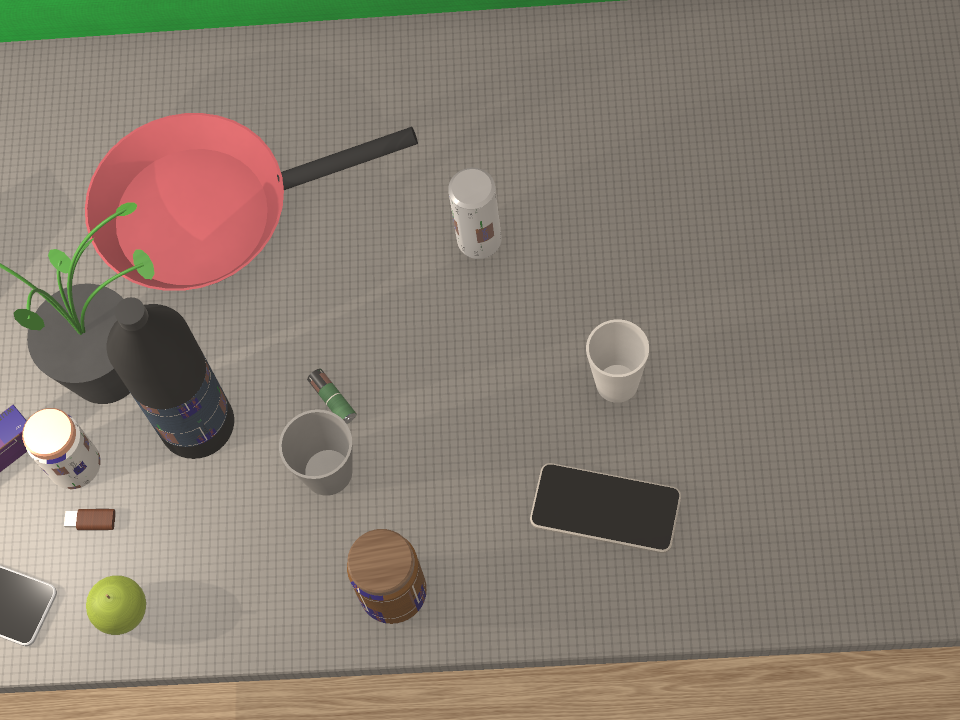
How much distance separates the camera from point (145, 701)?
2.812m

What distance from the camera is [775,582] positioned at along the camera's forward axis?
1923 millimetres

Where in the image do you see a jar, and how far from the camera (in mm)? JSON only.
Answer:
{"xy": [61, 448], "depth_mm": 1921}

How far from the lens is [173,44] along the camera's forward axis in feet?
7.379

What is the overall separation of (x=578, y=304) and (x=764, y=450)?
0.277 meters

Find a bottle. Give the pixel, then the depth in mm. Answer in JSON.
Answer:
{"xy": [169, 378], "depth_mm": 1821}

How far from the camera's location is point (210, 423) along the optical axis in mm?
1963

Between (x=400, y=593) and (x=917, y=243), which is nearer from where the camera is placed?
(x=400, y=593)

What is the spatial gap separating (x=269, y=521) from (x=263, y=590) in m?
0.080

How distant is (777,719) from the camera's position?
2734 millimetres

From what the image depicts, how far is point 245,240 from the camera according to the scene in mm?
2127

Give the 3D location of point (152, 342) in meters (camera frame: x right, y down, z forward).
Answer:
(-0.331, -0.018, 1.785)

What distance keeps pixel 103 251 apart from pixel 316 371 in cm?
30.1

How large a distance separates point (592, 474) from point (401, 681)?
36.93 inches

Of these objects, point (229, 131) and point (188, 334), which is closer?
point (188, 334)

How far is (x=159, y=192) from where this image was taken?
2.161 m

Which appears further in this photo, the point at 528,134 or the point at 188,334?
the point at 528,134

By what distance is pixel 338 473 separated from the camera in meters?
1.923

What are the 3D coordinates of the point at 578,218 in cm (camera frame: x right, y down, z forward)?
(11.8, -16.9, 211.3)
